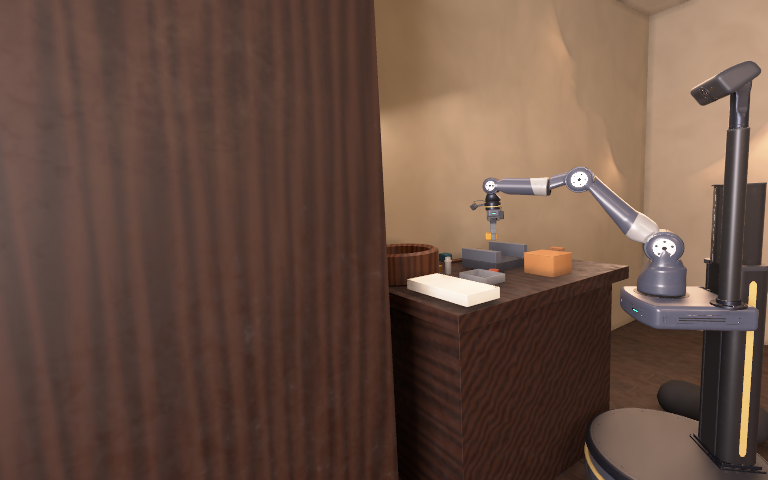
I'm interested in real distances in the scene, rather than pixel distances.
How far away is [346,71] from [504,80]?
1637 mm

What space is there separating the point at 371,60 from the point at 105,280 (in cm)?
82.6

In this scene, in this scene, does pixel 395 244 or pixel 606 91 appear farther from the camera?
pixel 606 91

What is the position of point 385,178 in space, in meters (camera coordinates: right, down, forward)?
(0.008, -0.310, 1.861)

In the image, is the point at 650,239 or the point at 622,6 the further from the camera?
the point at 622,6

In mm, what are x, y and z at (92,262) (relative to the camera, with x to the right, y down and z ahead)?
(-569, 44, 721)

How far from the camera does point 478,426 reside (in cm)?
132.0

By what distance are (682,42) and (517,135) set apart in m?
1.957

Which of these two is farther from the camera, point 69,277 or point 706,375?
point 706,375

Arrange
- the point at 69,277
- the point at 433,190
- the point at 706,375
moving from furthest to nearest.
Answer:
the point at 433,190 → the point at 706,375 → the point at 69,277

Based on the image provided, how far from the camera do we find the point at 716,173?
2935 mm

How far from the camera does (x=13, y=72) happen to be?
25.35 inches

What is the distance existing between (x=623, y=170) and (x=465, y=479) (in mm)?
2919

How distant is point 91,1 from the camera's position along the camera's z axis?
69.3cm

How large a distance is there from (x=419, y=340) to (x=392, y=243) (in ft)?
2.018

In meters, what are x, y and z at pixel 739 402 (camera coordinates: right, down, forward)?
(1.213, 0.555, 1.261)

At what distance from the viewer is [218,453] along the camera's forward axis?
0.874 m

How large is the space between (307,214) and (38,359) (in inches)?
23.34

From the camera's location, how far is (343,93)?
0.982 m

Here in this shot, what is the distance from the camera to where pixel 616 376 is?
2.453 metres

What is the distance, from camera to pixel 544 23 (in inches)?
96.34

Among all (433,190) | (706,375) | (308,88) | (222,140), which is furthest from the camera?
(433,190)

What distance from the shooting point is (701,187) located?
9.917ft
